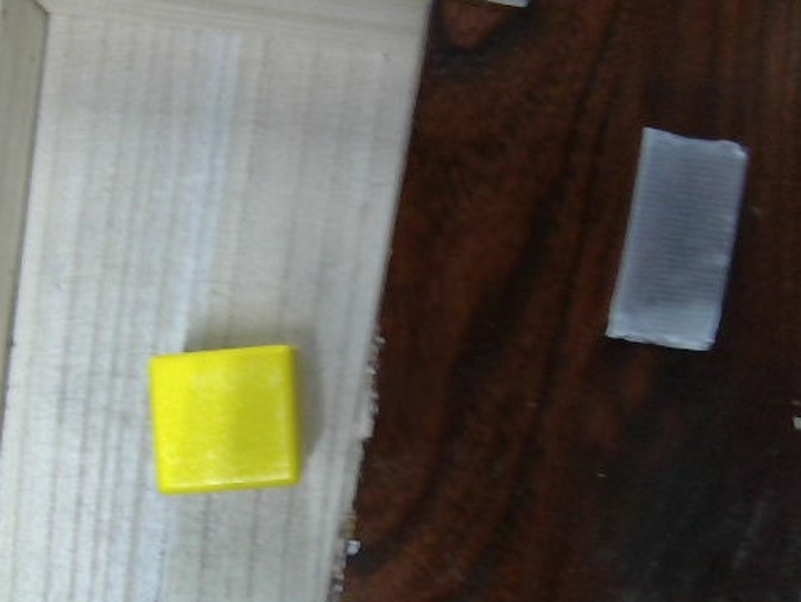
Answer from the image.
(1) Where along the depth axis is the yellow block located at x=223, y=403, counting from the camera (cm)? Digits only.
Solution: 26.3
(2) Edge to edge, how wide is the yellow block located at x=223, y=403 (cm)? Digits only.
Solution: 4.8
